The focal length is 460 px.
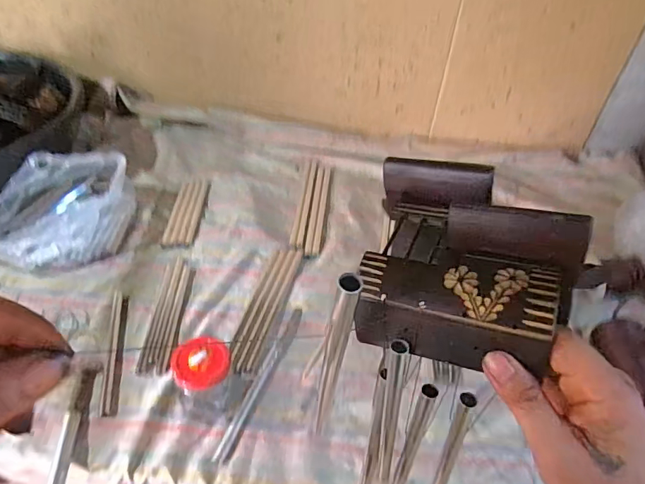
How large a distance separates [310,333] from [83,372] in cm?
29.9

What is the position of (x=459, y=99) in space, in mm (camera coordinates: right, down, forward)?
(276, -286, 933)

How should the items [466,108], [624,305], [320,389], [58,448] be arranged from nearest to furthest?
[58,448], [320,389], [624,305], [466,108]

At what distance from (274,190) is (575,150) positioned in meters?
0.62

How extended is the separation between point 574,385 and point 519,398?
0.03 metres

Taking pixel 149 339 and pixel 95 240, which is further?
pixel 95 240

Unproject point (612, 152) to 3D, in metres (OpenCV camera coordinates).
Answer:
(0.592, -0.182, 0.945)

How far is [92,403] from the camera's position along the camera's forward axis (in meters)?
0.57

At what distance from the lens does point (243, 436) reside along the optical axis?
1.814ft

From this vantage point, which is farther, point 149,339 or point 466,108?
point 466,108

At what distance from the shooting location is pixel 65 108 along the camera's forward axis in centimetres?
83.6

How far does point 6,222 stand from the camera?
0.73 meters

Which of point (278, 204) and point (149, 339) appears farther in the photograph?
point (278, 204)

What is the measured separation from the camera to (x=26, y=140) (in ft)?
2.60

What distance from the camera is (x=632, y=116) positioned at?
90.7 centimetres

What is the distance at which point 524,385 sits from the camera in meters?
0.27

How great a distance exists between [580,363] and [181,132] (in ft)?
2.94

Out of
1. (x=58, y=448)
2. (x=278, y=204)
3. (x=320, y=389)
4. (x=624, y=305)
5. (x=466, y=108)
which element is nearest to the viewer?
(x=58, y=448)

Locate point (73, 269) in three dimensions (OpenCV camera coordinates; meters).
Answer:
(-0.388, 0.042, 0.723)

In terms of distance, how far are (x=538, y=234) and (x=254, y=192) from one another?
64.3 cm

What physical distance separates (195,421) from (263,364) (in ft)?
0.36

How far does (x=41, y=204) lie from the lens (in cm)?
77.4

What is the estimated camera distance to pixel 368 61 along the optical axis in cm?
90.9
